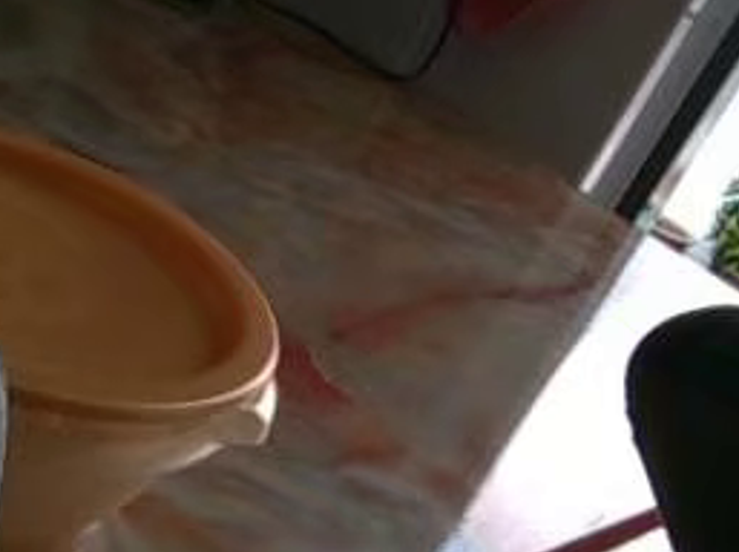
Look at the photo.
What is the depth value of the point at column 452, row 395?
The depth of the point at column 452, row 395 is 0.445 m.

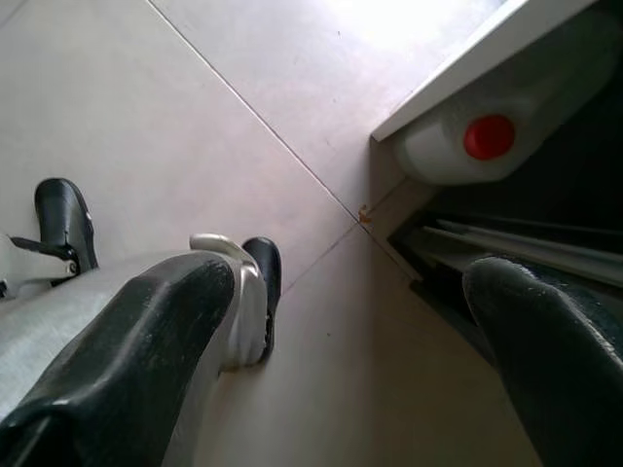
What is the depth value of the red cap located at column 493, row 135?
The depth of the red cap located at column 493, row 135 is 0.373 m.

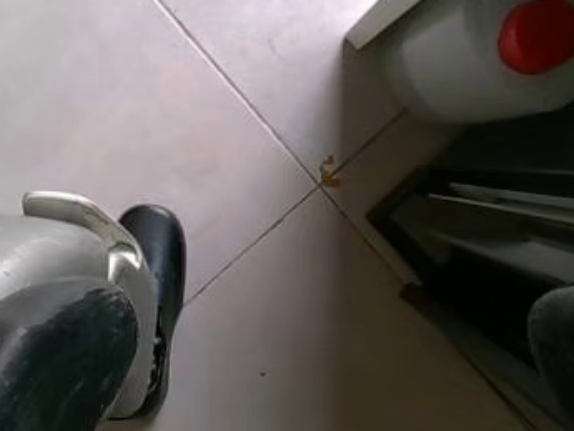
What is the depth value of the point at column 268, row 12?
The depth of the point at column 268, row 12 is 0.612 m.

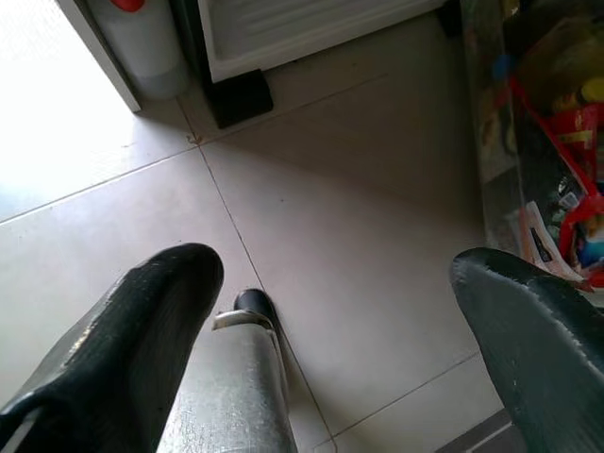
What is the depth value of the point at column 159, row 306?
The depth of the point at column 159, row 306 is 0.068 m.

